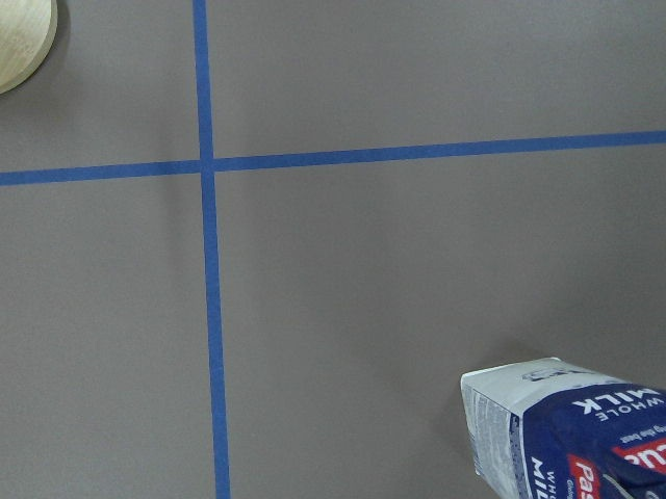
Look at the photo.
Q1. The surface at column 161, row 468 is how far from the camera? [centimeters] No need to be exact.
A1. It's roughly 34cm from the lens.

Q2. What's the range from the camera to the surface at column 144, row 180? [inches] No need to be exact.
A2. Estimated at 14in.

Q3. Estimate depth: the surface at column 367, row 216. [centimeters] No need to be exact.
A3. That's 36cm.

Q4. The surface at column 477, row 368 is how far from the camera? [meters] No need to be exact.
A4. It's about 0.35m away.

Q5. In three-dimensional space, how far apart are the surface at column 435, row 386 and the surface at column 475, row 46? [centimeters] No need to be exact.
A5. 26cm or so.

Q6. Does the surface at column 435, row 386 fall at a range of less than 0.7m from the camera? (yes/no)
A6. yes

